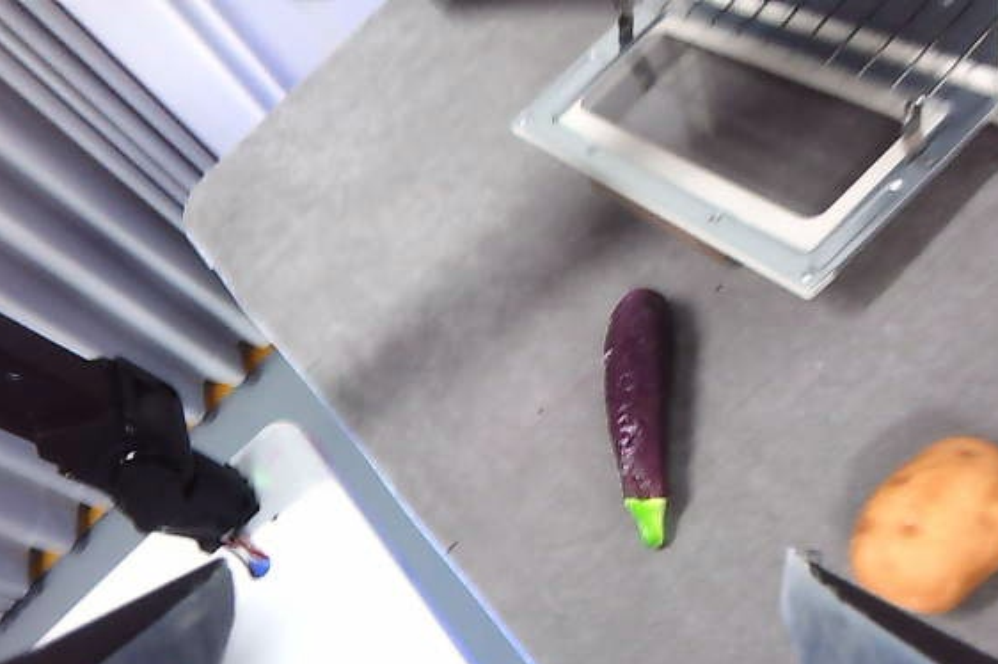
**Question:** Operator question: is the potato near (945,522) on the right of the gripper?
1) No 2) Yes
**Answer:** 2)

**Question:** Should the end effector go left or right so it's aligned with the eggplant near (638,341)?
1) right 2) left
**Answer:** 1)

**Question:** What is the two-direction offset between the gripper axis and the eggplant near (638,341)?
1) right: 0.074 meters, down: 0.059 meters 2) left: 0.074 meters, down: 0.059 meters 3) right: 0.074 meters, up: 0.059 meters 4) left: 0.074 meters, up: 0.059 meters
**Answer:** 1)

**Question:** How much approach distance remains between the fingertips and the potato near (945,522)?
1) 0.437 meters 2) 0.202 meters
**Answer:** 2)

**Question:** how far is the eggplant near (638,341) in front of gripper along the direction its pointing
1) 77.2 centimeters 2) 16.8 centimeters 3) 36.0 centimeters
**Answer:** 3)

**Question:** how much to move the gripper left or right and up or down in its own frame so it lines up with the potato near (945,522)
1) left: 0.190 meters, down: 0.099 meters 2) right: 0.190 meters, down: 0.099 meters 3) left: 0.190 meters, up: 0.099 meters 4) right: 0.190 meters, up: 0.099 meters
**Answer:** 2)

